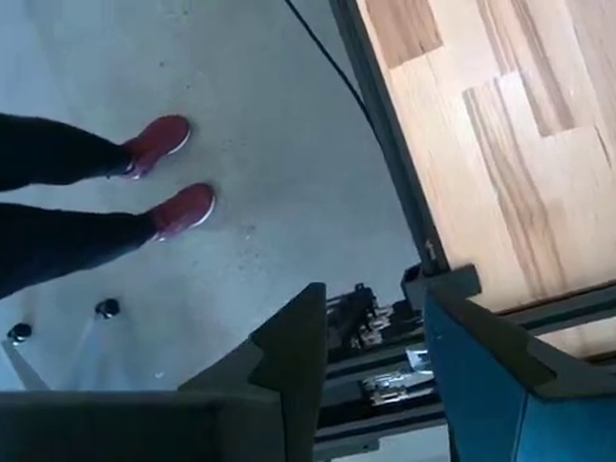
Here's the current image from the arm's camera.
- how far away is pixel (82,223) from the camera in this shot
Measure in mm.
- 879 millimetres
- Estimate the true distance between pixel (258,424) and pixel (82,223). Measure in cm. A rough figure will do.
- 95 centimetres
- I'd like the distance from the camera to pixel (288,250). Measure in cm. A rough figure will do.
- 120 centimetres
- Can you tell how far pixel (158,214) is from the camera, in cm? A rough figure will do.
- 118 centimetres
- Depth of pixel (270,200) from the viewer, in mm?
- 1200 millimetres
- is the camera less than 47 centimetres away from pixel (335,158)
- no
